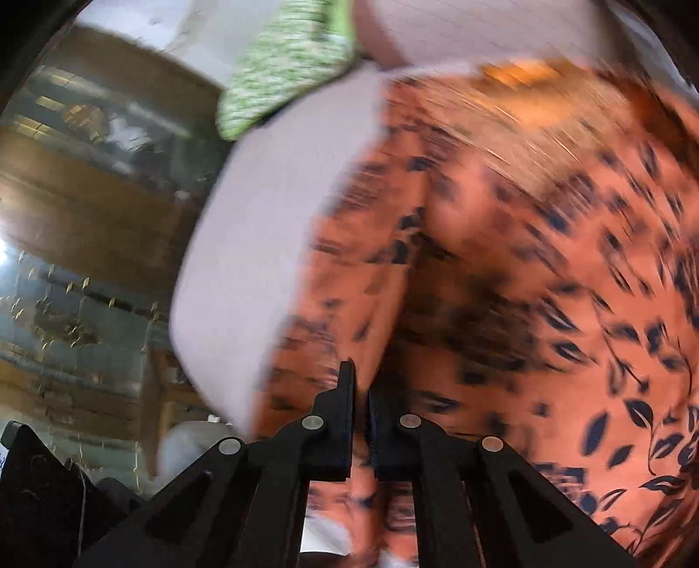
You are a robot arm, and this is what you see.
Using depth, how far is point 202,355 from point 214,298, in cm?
About 12.3 cm, straight-line.
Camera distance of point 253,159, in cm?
Maybe 54.0 cm.
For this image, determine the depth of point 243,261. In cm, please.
Looks like 43.3 cm.
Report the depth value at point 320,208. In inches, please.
Approximately 12.7 in.
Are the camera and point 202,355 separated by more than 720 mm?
no
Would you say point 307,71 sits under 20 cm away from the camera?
no
